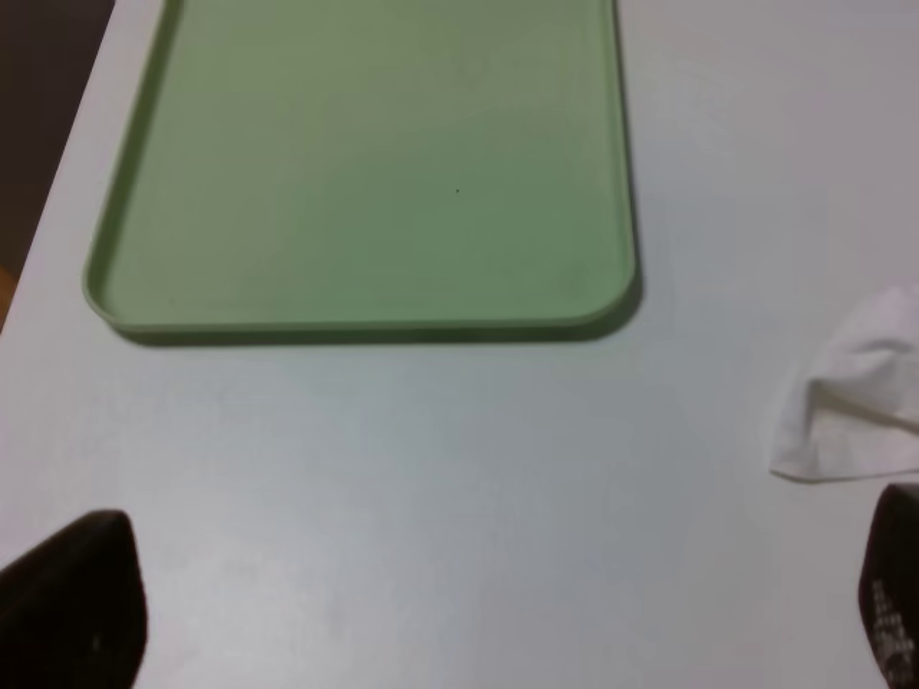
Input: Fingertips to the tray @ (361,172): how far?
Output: Approx. 32.0 centimeters
